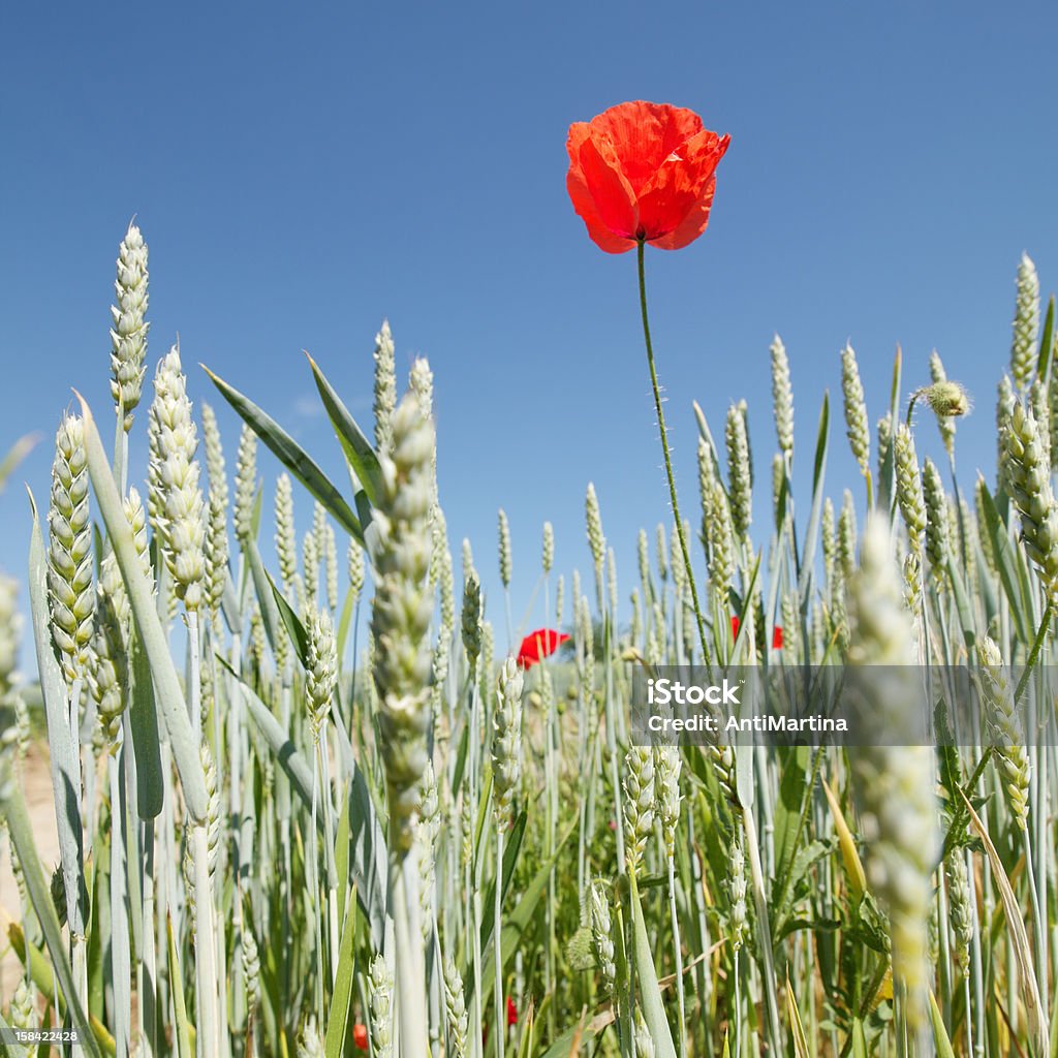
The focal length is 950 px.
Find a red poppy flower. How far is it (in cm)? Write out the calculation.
Pixel: (643, 176)
Endpoints: (570, 194), (727, 148)
Span in pixels = sqrt((727 - 570)**2 + (194 - 148)**2) = 164 px
Real span ~ 7.2 cm
Distance = focal length * real span / span in pixels = 950 * 7.2 / 164 = 41.7 cm
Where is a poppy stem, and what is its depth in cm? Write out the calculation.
Pixel: (664, 450)
Endpoints: (635, 245), (706, 663)
Span in pixels = sqrt((706 - 635)**2 + (663 - 245)**2) = 424 px
Real span ~ 16.3 cm
Distance = focal length * real span / span in pixels = 950 * 16.3 / 424 = 36.5 cm
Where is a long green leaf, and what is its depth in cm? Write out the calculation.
Pixel: (58, 734)
Endpoints: (30, 495), (81, 933)
Span in pixels = sqrt((81 - 30)**2 + (933 - 495)**2) = 441 px
Real span ~ 14.0 cm
Distance = focal length * real span / span in pixels = 950 * 14.0 / 441 = 30.2 cm
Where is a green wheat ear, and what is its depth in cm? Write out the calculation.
Pixel: (71, 550)
Endpoints: (69, 414), (71, 681)
Span in pixels = sqrt((71 - 69)**2 + (681 - 414)**2) = 267 px
Real span ~ 8.0 cm
Distance = focal length * real span / span in pixels = 950 * 8.0 / 267 = 28.5 cm
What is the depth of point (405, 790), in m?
0.194
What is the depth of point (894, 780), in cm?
16.8
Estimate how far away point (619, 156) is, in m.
0.421
